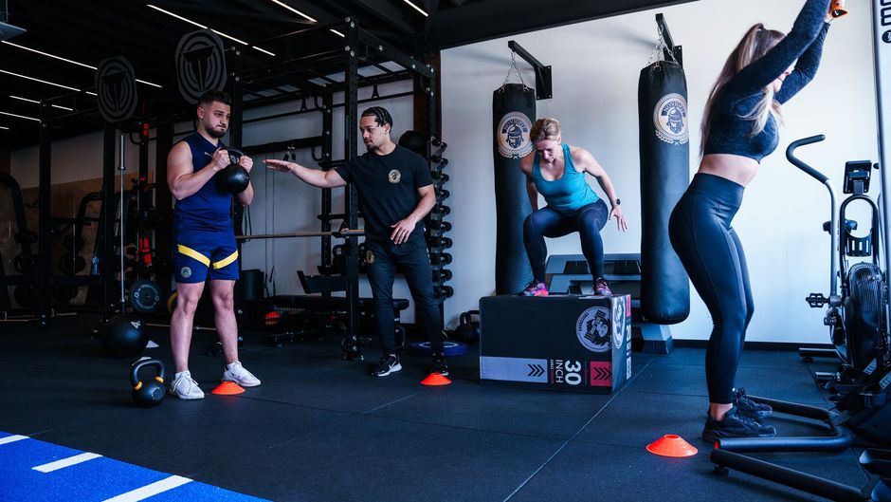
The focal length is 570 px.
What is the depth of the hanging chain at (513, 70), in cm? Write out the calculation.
Edges: (513, 52), (513, 83)
Real size ≈ 29.1 cm
Size in the image = 83 - 52 = 31 px
Distance = focal length * real size / size in the image = 570 * 29.1 / 31 = 535.1 cm
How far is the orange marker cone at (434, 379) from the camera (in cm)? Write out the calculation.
Edges: (420, 381), (451, 381)
Real size ≈ 17.0 cm
Size in the image = 451 - 420 = 31 px
Distance = focal length * real size / size in the image = 570 * 17.0 / 31 = 312.6 cm
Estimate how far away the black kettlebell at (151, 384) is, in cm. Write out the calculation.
Edges: (147, 357), (147, 407)
Real size ≈ 22.4 cm
Size in the image = 407 - 357 = 50 px
Distance = focal length * real size / size in the image = 570 * 22.4 / 50 = 255.4 cm
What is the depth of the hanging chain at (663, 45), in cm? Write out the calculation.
Edges: (660, 28), (660, 59)
Real size ≈ 25.2 cm
Size in the image = 59 - 28 = 31 px
Distance = focal length * real size / size in the image = 570 * 25.2 / 31 = 463.4 cm
